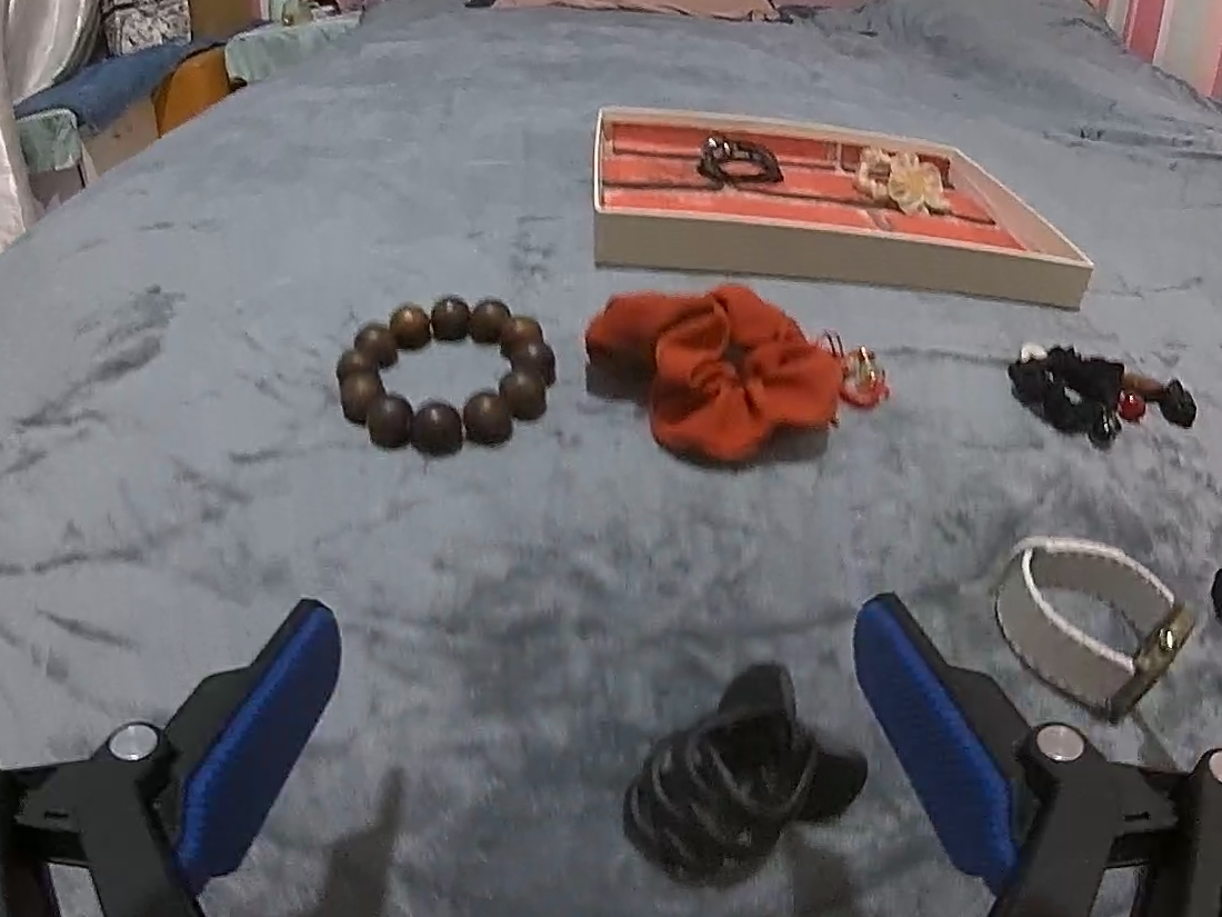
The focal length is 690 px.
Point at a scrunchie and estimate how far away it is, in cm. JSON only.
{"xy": [735, 371], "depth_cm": 26.4}
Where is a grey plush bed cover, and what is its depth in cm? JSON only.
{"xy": [76, 501], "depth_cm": 21.6}
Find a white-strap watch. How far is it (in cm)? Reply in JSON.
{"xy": [1081, 667], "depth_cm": 16.5}
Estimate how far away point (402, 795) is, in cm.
15.0
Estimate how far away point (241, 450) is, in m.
0.247
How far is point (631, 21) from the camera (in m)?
1.231
